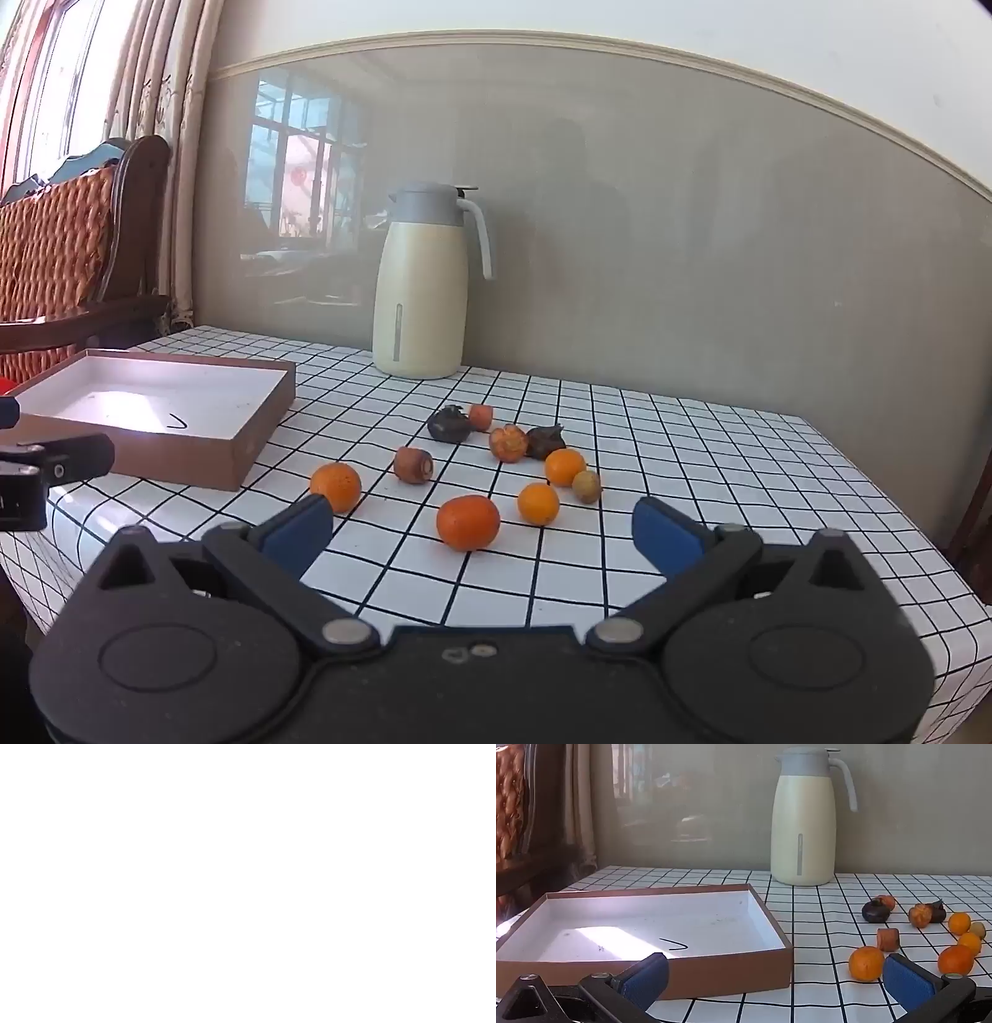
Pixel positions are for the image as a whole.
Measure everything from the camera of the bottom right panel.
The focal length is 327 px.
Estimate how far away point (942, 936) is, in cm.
43.0
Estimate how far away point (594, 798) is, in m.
0.766
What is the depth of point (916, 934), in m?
0.436
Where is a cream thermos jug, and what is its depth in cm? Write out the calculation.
Pixel: (803, 821)
Edge pixels: (809, 886), (820, 747)
Apparent size = sqrt((820 - 809)^2 + (886 - 747)^2) = 139 px
Real size ≈ 27.4 cm
Distance = focal length * real size / apparent size = 327 * 27.4 / 139 = 64.5 cm
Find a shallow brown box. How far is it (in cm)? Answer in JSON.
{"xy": [719, 970], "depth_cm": 29.5}
